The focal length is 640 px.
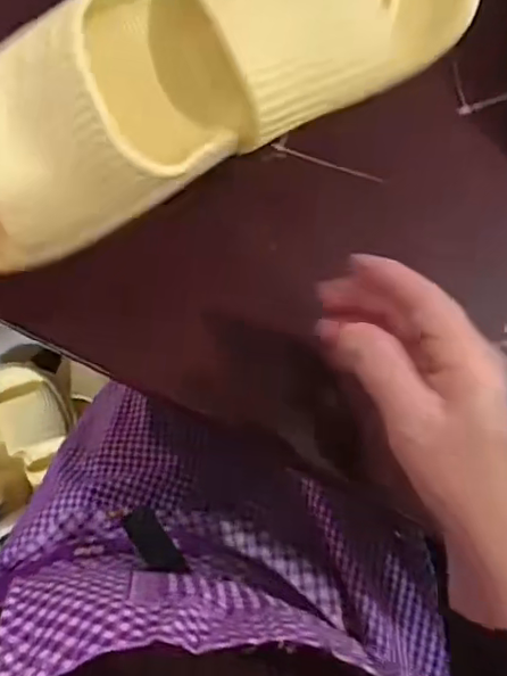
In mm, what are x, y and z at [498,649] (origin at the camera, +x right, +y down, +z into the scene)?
(118, 151, 351)

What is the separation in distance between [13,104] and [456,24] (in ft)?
0.736

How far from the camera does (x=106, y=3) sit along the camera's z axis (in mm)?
296

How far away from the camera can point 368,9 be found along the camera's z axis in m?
0.292

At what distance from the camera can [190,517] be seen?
535mm

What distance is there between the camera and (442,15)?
313 millimetres

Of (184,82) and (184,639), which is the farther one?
(184,82)

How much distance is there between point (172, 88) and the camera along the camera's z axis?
12.28 inches

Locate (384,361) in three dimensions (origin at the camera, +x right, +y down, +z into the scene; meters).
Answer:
(0.058, 0.009, 0.303)

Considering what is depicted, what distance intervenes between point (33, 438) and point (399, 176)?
75.3cm

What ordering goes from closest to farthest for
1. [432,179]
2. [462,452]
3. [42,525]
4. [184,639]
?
[184,639] < [462,452] < [432,179] < [42,525]

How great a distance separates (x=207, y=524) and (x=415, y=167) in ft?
1.058

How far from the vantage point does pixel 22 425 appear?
0.996 metres

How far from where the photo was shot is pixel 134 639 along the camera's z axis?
0.230 meters

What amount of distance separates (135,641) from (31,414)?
831 mm

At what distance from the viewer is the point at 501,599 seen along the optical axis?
1.023 feet

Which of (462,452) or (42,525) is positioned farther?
(42,525)

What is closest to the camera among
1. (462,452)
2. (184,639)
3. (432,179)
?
(184,639)

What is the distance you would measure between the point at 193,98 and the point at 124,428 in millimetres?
374

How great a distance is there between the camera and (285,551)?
1.814 ft

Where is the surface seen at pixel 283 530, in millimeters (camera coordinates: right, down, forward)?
(22, 158, 556)

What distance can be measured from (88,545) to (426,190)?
372mm
